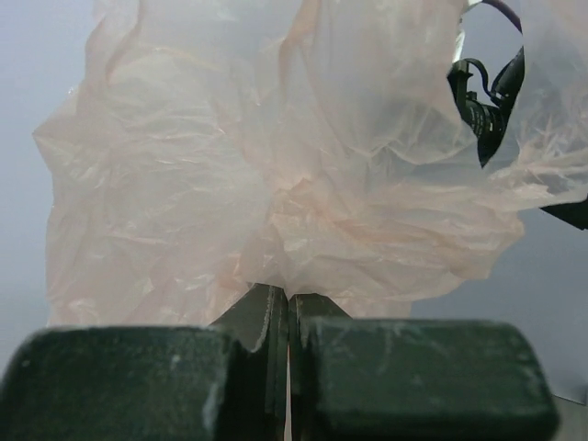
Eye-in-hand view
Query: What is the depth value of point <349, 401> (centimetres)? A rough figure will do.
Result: Approx. 3cm.
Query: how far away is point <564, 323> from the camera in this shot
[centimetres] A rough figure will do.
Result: Approx. 70cm.
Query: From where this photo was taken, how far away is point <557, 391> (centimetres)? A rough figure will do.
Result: Approx. 75cm.
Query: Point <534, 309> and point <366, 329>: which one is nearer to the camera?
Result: Point <366, 329>.
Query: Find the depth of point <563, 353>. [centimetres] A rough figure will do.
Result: Approx. 72cm.
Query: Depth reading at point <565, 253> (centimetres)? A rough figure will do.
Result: Approx. 66cm.
